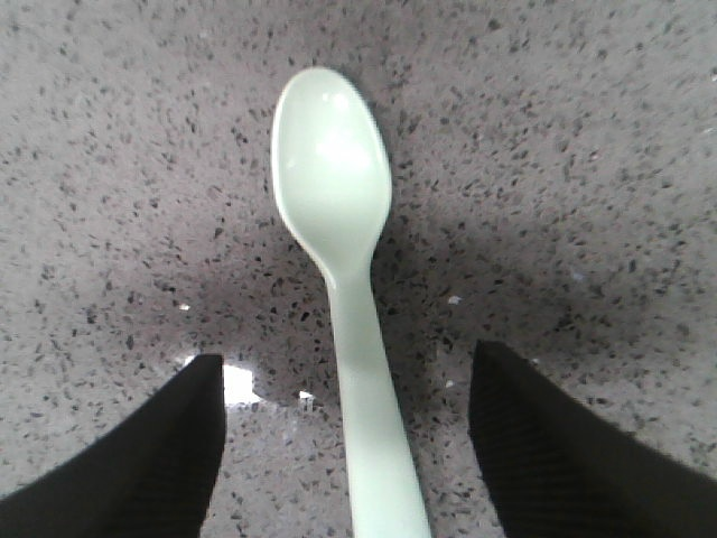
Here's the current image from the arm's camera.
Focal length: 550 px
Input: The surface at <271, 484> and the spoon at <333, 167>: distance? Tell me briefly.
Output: Somewhere around 9.7 cm.
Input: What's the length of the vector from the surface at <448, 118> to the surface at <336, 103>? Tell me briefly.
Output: approx 3.5 cm
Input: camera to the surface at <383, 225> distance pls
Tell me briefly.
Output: Looks like 15.8 cm.
